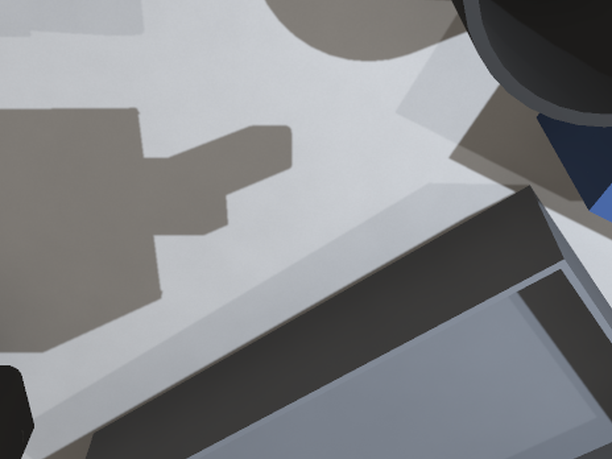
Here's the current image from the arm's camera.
Given the spot at pixel (234, 449) and the spot at pixel (170, 82), return the one farther from the camera. Tell me briefly.
Answer:
The spot at pixel (234, 449) is further away.
Compute the norm of the vector from the spot at pixel (46, 400) to the tray located at (421, 418). Use cm. Tell me briefly.
Answer:
Roughly 16.2 centimeters in a straight line.
need distance the spot at pixel (194, 104) to the spot at pixel (604, 451)
Use cm. Tell me briefly.
Answer:
Roughly 23.0 centimeters.
What's the distance from my viewpoint to the tray located at (421, 418) in cm? Tell me briefly.
Answer:
Approximately 34.5 centimeters.
What's the distance from my viewpoint to the spot at pixel (280, 362) in cm? Tell me briefly.
Answer:
The camera is 30.5 centimeters from the spot at pixel (280, 362).
Roughly how far is the spot at pixel (280, 362) from the spot at pixel (108, 317) in the actual scene in cm? Tell me briefly.
Answer:
I'd say 7.4 centimeters.
